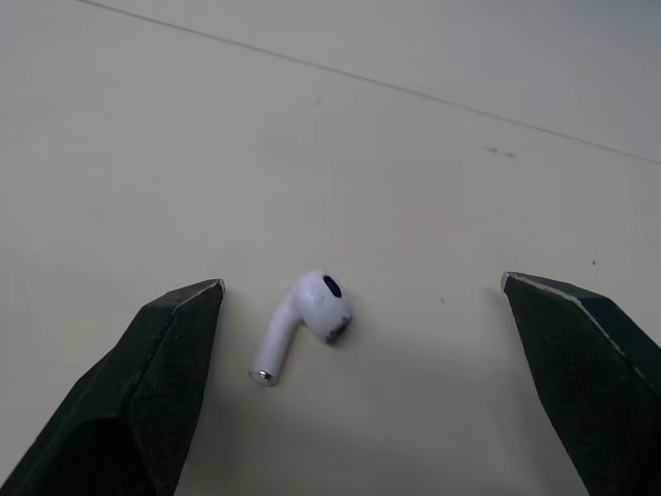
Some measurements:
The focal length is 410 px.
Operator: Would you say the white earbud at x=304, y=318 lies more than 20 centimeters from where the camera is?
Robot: No
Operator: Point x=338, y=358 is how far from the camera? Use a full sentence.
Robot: In this image, the depth of point x=338, y=358 is roughly 9.8 centimeters.
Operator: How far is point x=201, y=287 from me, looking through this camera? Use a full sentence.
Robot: Along the camera's viewing axis, point x=201, y=287 is 8.4 centimeters out.
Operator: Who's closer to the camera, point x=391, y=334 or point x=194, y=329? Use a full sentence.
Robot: Measured from the camera, the closer of point x=391, y=334 and point x=194, y=329 is point x=194, y=329.
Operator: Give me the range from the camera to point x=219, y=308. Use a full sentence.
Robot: In camera coordinates, point x=219, y=308 has a depth of 9.7 centimeters.
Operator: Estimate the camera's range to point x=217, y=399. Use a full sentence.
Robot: Point x=217, y=399 sits 9.1 centimeters from the camera.
